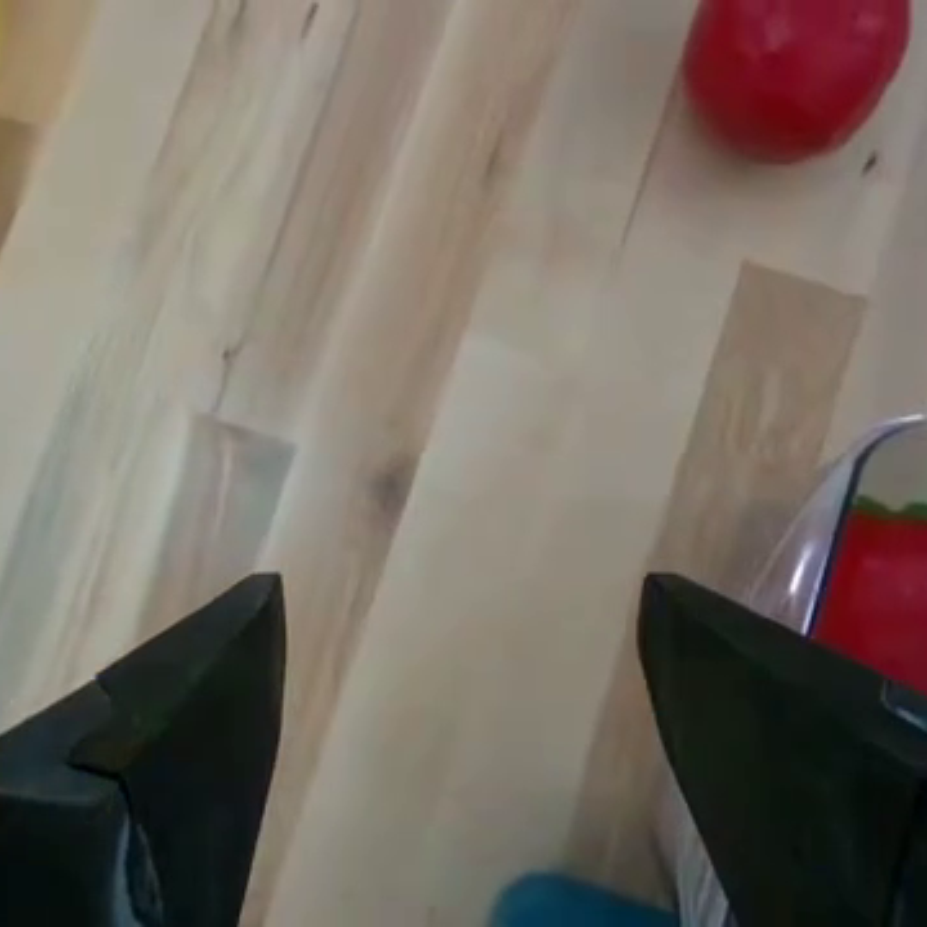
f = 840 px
If the gripper and the tomato at (786, 60) were listed in the camera's left-to-right order, would the tomato at (786, 60) come last?

Yes.

Would pushing the tomato at (786, 60) toward the gripper mean moving it leftward in the camera's view?

Yes.

